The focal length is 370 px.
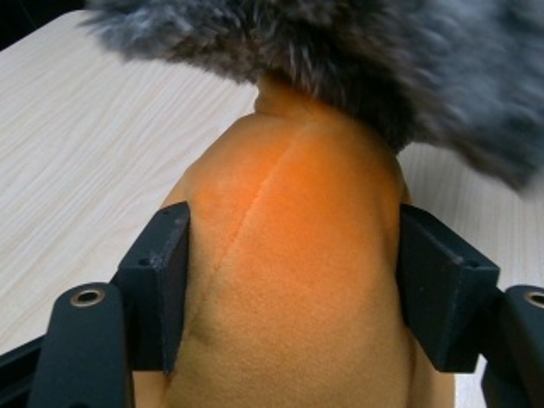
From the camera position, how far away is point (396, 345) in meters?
0.085

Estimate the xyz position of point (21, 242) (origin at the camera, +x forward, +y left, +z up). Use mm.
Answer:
(241, 170, -26)

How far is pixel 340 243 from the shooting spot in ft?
0.270

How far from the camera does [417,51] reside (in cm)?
7.7

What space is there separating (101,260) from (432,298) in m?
0.203

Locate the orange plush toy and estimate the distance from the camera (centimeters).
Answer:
[296,255], 7.9 centimeters

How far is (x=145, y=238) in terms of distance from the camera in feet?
0.255

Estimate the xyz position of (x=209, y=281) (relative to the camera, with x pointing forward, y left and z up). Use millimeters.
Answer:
(79, 13, -17)

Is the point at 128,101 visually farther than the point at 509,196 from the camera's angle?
Yes

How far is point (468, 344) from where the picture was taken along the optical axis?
76mm

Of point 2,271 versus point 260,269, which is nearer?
point 260,269

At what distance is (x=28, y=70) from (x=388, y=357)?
0.495 meters

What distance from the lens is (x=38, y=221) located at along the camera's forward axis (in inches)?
9.93

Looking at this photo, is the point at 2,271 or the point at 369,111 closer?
the point at 369,111

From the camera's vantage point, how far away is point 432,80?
0.079m

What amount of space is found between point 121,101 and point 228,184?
1.013 ft

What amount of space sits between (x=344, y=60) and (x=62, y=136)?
0.308m

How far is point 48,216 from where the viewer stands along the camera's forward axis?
0.835 ft
